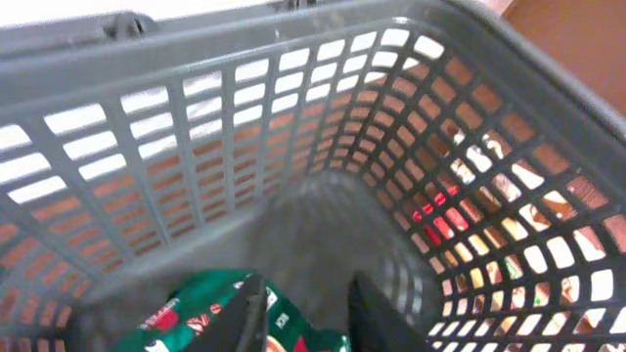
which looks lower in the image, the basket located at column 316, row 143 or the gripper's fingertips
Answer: the gripper's fingertips
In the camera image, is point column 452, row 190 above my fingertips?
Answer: yes
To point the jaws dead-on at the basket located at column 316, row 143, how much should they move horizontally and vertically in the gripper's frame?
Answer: right by 0.1 inches, then down by 2.1 inches
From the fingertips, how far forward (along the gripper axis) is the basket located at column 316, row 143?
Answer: 10.8 inches
